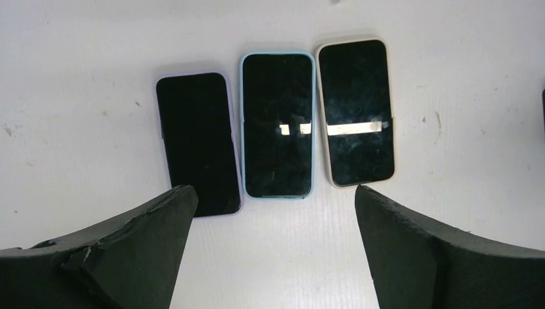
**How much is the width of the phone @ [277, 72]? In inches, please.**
Around 2.9 inches across.

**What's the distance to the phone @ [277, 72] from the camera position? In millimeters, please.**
It's 275 millimeters away.

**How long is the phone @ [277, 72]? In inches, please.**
It's about 5.8 inches long.

